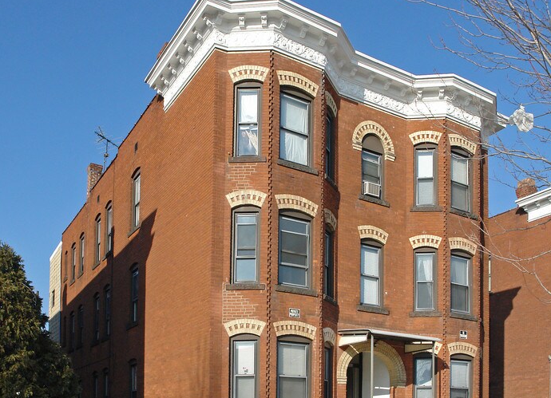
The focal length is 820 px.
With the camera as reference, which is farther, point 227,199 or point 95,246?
point 95,246

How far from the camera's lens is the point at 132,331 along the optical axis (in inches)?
1030

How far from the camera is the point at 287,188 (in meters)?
20.8

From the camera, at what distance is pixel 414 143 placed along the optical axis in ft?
81.8

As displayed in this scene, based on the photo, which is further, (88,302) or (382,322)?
(88,302)

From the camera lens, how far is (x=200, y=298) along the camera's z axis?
20.4m

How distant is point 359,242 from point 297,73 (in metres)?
5.13

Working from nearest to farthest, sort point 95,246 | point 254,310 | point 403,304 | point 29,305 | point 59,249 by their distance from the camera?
point 29,305 < point 254,310 < point 403,304 < point 95,246 < point 59,249

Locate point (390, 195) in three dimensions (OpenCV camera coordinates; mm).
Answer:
(3407, -116, 24306)

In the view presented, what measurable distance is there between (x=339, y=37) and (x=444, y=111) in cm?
482

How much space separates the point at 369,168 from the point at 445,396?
6.91 m

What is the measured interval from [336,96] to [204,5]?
4.84 metres

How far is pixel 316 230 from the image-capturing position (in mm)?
21136

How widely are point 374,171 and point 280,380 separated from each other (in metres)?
7.44

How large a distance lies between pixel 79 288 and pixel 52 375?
21.4 meters

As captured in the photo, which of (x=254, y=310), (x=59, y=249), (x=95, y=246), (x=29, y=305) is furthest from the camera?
(x=59, y=249)

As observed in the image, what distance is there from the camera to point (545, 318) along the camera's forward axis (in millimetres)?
31051

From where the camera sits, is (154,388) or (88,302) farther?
(88,302)

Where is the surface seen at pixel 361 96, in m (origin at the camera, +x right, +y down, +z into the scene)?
(2.50, -2.98, 24.13)

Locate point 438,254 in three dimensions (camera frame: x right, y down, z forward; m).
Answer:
(4.81, 1.62, 24.17)

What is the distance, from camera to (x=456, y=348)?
23771 mm

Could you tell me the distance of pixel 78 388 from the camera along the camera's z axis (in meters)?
15.6

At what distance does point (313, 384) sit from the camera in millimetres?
20173
